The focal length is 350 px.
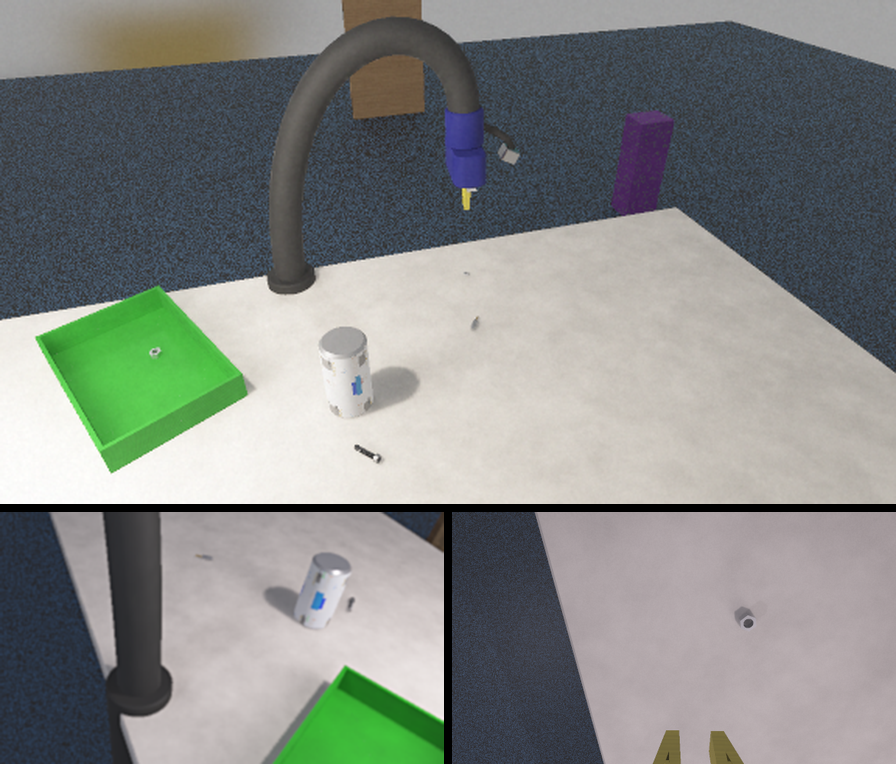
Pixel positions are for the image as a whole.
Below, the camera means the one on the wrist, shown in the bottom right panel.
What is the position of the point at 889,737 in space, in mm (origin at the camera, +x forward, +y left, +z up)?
(274, -164, -76)

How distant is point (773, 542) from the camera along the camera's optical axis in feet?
0.685

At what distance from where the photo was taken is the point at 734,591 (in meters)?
0.220

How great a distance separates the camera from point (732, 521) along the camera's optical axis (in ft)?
0.665

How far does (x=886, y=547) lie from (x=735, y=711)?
14.0 centimetres

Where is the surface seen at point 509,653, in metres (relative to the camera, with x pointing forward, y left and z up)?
(0.886, 0.423, -0.042)

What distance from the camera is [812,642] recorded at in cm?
23.7

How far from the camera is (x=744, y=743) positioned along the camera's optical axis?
270 mm

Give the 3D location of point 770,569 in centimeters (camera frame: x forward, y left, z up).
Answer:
(21.5, -5.8, 4.1)

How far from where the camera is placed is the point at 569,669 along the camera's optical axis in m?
0.912

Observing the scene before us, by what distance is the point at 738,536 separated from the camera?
8.12 inches

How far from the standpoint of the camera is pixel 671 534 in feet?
0.669

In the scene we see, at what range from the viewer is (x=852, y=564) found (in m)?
0.217
